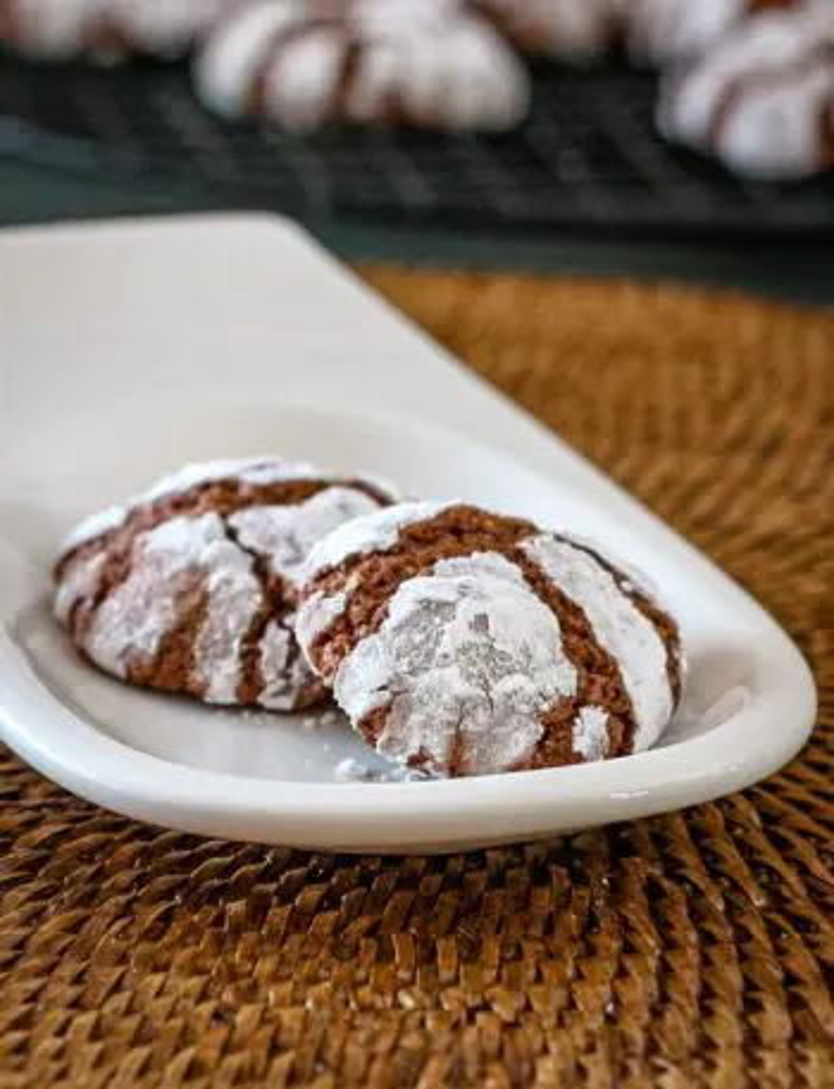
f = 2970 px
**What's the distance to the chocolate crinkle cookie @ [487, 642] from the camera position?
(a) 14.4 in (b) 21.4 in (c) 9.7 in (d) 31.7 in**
a

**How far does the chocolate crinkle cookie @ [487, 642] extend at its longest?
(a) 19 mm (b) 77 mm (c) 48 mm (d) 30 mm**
c

